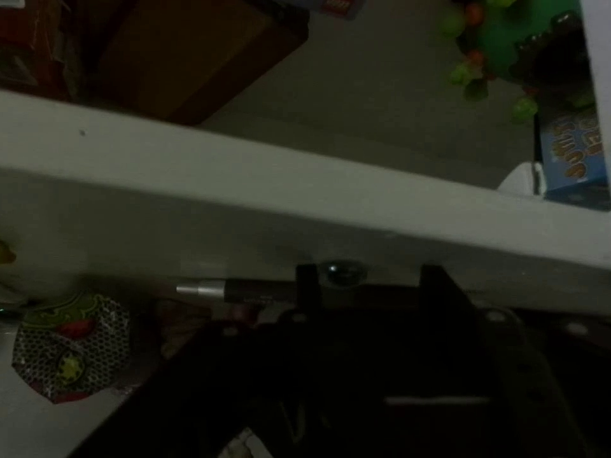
> I'd like the distance from the camera to the dark pen located at <258, 291>.
(A) 0.20 m (B) 0.11 m
(A) 0.20 m
> Of pixel <0, 156> and pixel <524, 180>, which one is farther from the camera?
(A) pixel <0, 156> (B) pixel <524, 180>
(B) pixel <524, 180>
> please estimate depth for pixel <494, 336>
(A) 0.12 m (B) 0.99 m (C) 0.48 m (D) 0.24 m
(A) 0.12 m
> distance camera pixel <348, 268>
(A) 0.07 m (B) 0.18 m (C) 0.28 m (D) 0.11 m
(B) 0.18 m
> Camera-to-pixel <289, 293> range?
(A) 0.20 m (B) 0.39 m
(A) 0.20 m
> What's the depth of pixel <375, 105> in this frame?
(A) 0.53 m (B) 0.95 m
(A) 0.53 m
